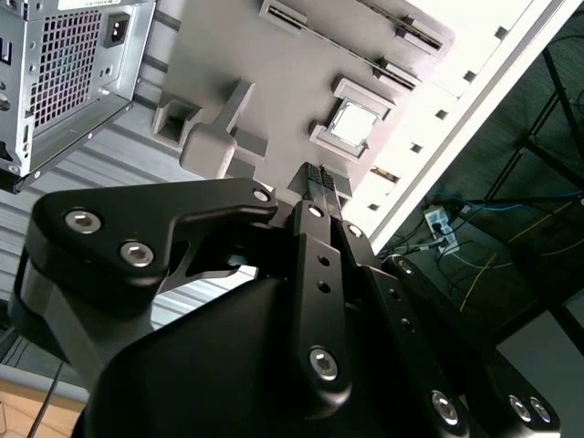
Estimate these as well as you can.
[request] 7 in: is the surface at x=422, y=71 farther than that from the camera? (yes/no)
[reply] yes
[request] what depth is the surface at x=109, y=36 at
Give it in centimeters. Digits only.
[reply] 26.8
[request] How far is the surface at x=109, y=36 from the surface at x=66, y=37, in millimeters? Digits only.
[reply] 55
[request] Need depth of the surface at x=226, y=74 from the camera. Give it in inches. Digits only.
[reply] 12.9
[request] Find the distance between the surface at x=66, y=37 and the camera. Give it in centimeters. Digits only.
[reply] 21.9
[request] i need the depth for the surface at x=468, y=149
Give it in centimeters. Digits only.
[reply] 123.3
